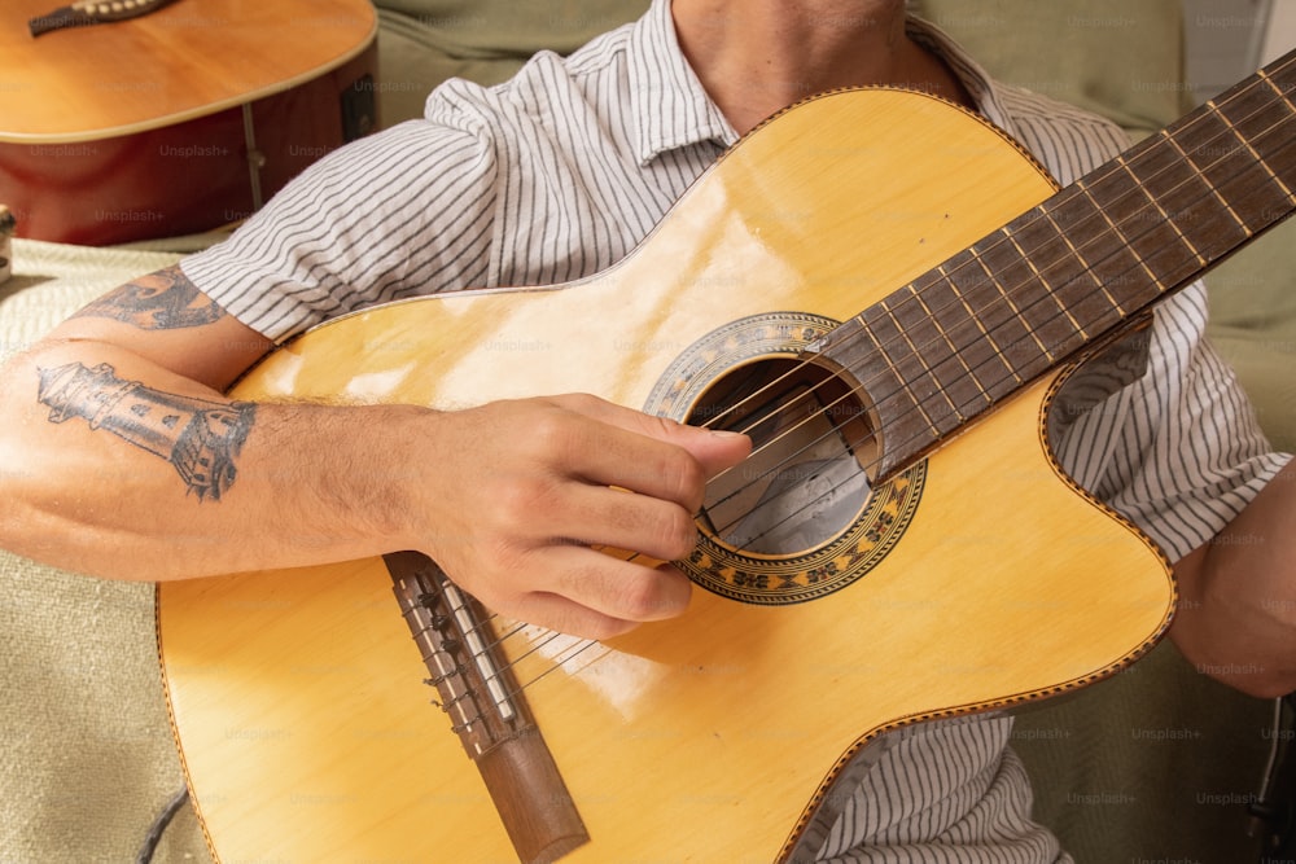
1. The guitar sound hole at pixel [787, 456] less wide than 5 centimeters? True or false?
false
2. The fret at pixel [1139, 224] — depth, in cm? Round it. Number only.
66
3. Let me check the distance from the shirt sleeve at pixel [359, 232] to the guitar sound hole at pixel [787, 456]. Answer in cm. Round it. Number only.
22
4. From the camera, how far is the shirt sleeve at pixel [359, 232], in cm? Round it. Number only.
72
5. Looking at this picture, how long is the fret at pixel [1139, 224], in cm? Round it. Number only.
6
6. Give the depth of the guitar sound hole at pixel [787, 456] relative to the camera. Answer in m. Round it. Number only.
0.71
